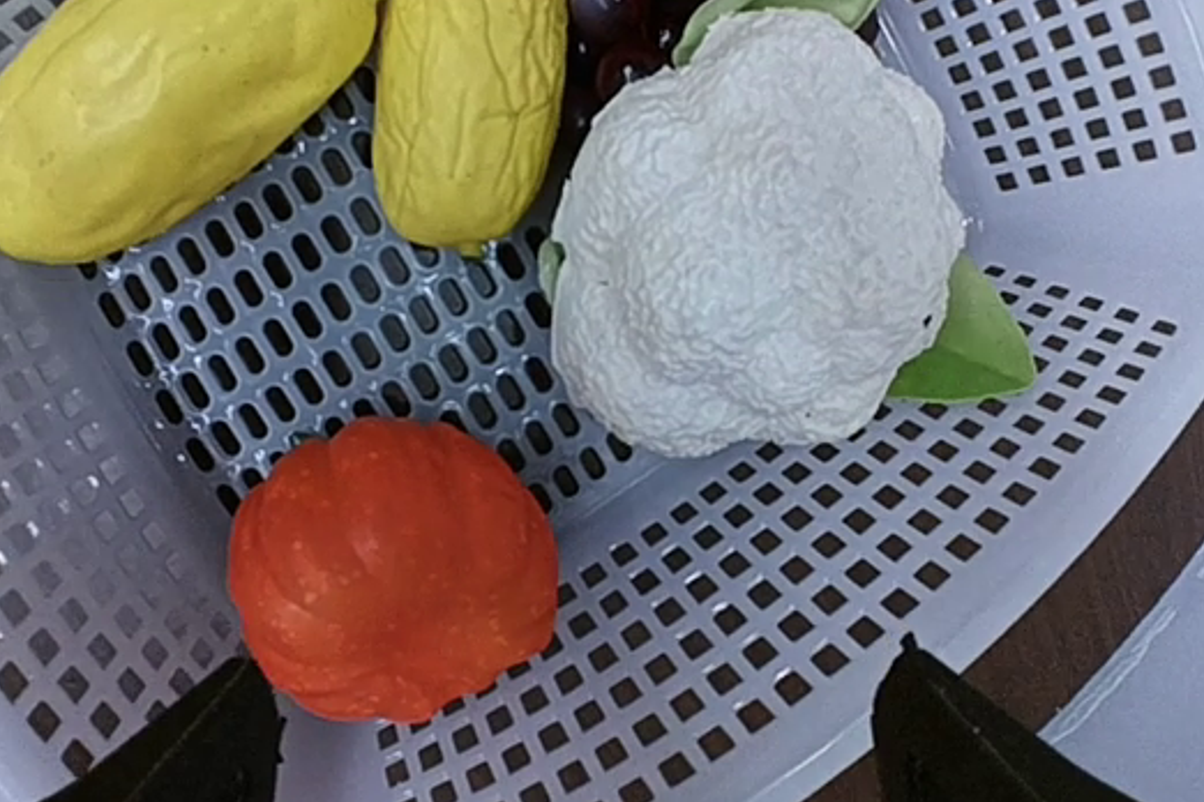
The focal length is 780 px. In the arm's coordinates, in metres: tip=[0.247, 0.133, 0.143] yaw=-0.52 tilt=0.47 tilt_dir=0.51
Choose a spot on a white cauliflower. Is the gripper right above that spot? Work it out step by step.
White cauliflower: at (755, 238)
Where the gripper would land: (493, 547)
Error right in the image ≈ 0.051 m
Error up in the image ≈ 0.064 m
Image right, in the arm's axes = (cos(yaw), sin(yaw)) = (cos(-0.52), sin(-0.52)) = (0.868, -0.497)
Image up, in the arm's axes = (-sin(yaw), cos(yaw)) = (0.497, 0.868)
Move = error right × image right + error up × image up = 0.051 × (0.868, -0.497) + 0.064 × (0.497, 0.868) = (0.076, 0.030) m
Goal = tip + move = (0.247, 0.133) + (0.076, 0.030) = (0.323, 0.163) m
Length of the move = √(0.076² + 0.030²) = 0.082 m
Lined up (within 0.02 m)? 0.082 ≥ 0.02, so no
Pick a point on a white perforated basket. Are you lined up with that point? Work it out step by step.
White perforated basket: at (42, 441)
Where the gripper would land: (493, 547)
Error right in the image ≈ -0.108 m
Error up in the image ≈ 0.021 m
Image right, in the arm's axes = (cos(yaw), sin(yaw)) = (cos(-0.52), sin(-0.52)) = (0.868, -0.497)
Image up, in the arm's axes = (-sin(yaw), cos(yaw)) = (0.497, 0.868)
Move = error right × image right + error up × image up = -0.108 × (0.868, -0.497) + 0.021 × (0.497, 0.868) = (-0.083, 0.072) m
Goal = tip + move = (0.247, 0.133) + (-0.083, 0.072) = (0.164, 0.205) m
Length of the move = √((-0.083)² + 0.072²) = 0.110 m
Lined up (within 0.02 m)? 0.110 ≥ 0.02, so no
